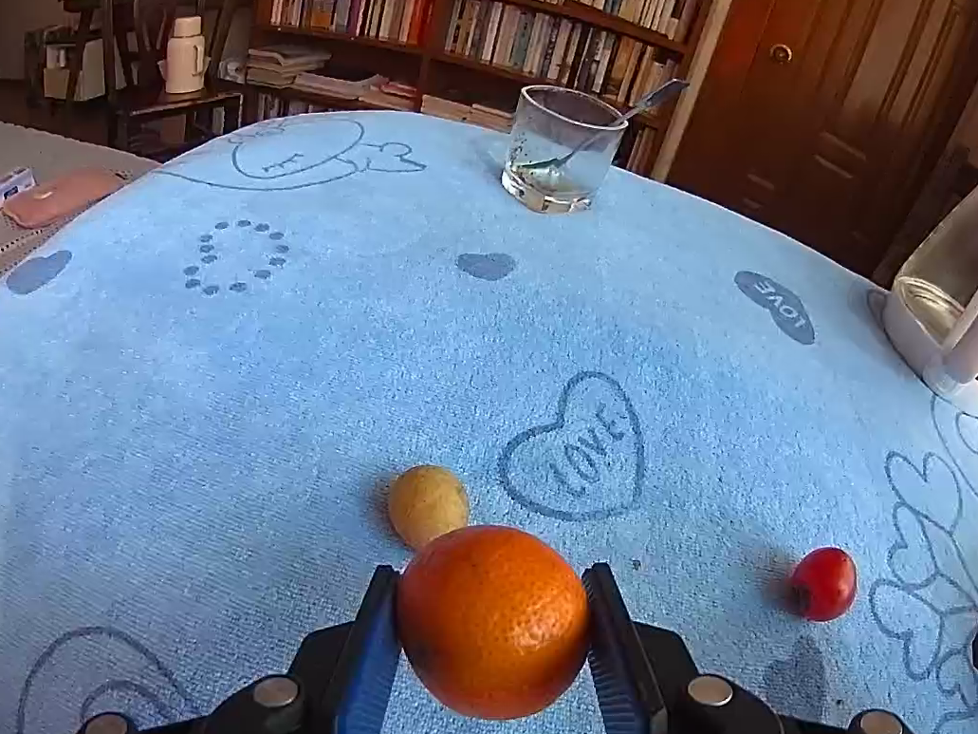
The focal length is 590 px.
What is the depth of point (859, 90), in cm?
137.1
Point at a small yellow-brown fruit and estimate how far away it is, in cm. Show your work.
Location: (427, 505)
Edges: (389, 522), (463, 484)
Size in the image = sqrt((463 - 389)**2 + (522 - 484)**2) = 83 px
Physical size ~ 2.6 cm
Depth = focal length * physical size / size in the image = 590 * 2.6 / 83 = 18.5 cm
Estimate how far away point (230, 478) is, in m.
0.18
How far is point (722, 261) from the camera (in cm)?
39.4
